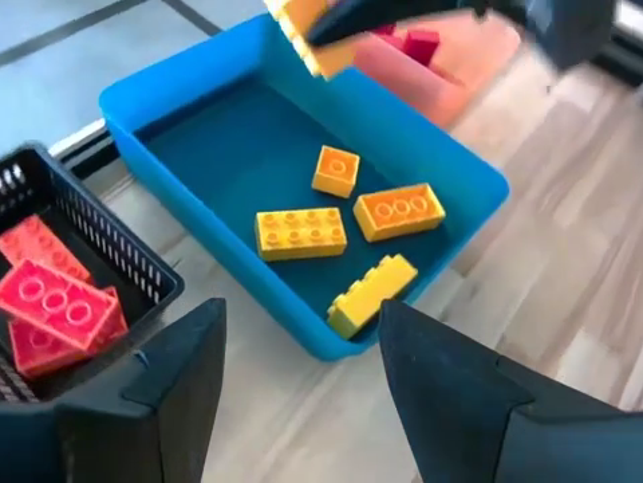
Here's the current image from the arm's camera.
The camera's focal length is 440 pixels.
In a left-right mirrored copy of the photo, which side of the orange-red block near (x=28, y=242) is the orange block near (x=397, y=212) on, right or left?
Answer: left
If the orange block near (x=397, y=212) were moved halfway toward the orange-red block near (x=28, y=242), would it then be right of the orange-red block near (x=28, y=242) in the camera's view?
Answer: yes
